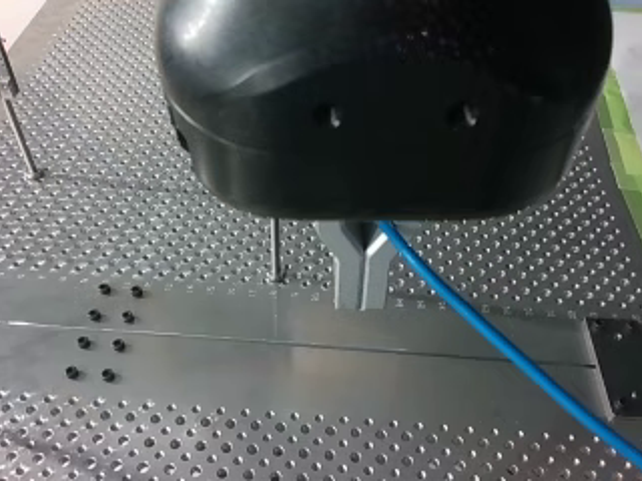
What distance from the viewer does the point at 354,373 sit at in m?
0.519

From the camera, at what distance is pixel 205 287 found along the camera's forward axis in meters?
0.577

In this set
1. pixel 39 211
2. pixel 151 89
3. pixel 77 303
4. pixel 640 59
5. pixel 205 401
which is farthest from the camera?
pixel 640 59

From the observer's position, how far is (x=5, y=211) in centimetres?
63.7

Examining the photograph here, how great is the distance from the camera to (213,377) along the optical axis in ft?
1.677

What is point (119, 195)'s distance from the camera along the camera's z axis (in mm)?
662

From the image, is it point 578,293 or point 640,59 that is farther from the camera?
point 640,59

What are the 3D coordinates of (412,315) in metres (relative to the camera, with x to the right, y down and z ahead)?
(0.085, 0.070, 0.564)

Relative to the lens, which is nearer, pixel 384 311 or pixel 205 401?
pixel 205 401

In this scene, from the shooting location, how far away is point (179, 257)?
0.602 metres

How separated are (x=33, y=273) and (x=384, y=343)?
339mm

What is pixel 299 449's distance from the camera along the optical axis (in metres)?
0.470

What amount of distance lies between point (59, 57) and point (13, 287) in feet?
1.359

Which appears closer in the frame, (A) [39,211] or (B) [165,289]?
(B) [165,289]

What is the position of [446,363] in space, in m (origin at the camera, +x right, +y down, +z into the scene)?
(0.109, 0.107, 0.530)

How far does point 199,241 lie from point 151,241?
48 millimetres

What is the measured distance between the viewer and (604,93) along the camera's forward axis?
0.835 metres

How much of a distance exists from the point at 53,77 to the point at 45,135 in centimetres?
12.8

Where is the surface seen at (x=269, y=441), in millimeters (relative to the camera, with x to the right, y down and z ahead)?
(-40, 158, 473)

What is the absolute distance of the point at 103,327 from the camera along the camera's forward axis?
0.541 meters

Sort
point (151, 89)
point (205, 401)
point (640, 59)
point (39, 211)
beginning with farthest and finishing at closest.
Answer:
point (640, 59), point (151, 89), point (39, 211), point (205, 401)

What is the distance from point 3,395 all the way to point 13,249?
165mm
